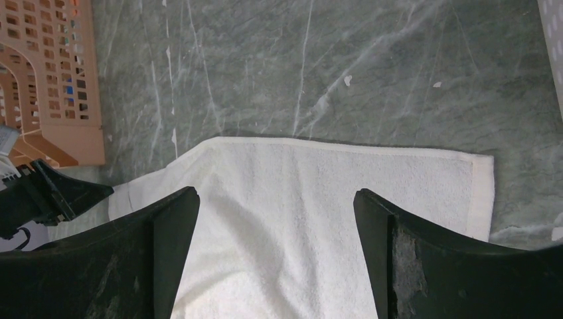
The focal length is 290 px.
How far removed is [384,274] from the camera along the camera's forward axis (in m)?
0.104

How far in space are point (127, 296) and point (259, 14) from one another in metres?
0.310

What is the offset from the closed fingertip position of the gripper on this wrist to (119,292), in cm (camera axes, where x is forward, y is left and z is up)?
(-6.9, 4.2, -1.9)

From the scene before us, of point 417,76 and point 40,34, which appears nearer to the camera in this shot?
point 417,76

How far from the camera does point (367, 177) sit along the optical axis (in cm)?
26.5

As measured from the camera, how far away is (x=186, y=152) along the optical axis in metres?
0.391

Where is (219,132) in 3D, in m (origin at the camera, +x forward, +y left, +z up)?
(0.366, 0.085, 0.032)

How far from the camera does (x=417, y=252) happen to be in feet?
0.252

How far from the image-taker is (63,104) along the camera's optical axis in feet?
1.545

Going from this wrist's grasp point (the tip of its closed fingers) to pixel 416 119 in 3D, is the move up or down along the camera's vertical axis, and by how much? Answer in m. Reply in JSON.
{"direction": "up", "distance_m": 0.051}

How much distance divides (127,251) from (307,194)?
226 mm

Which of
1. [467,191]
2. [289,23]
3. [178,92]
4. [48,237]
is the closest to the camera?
[467,191]

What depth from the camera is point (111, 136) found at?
1.647 ft

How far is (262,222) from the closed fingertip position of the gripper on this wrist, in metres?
0.194

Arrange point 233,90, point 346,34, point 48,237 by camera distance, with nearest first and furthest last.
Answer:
point 346,34, point 233,90, point 48,237

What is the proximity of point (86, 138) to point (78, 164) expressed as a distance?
0.046m

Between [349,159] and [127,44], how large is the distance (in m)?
0.412

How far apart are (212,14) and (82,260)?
358 millimetres

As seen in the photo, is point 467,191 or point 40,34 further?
point 40,34

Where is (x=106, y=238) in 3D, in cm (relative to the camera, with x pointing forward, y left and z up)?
(8.0, 5.1, -2.2)

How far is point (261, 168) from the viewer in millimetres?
327

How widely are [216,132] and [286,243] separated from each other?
0.163 m

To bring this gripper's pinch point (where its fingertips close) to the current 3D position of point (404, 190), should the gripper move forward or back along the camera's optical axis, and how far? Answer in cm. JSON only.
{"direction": "forward", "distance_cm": 9.9}

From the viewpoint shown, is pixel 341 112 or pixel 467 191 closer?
pixel 467 191

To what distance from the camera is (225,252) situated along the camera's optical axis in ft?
1.207

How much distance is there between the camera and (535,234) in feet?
0.665

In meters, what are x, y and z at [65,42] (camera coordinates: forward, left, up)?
(0.481, 0.374, 0.194)
